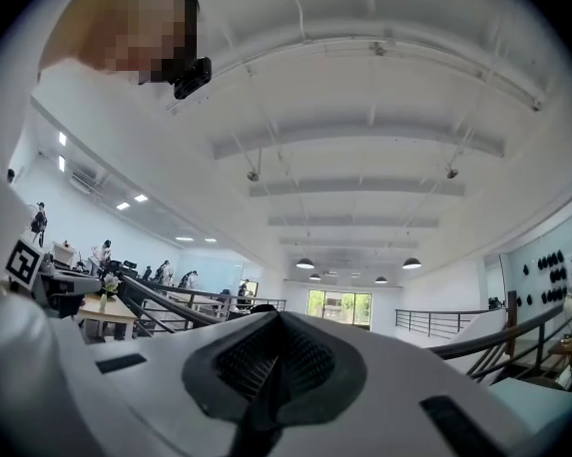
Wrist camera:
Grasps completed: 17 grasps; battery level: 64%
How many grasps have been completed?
17 grasps have been completed.

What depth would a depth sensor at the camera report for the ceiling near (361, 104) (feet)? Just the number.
5.5

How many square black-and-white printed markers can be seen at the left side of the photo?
One

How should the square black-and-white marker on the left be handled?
By its edges, without bending or covering the pattern.

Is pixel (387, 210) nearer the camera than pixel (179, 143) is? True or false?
False

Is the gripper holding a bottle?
No, it isn't.

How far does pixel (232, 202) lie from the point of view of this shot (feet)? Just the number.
11.6

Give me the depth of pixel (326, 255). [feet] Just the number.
21.9

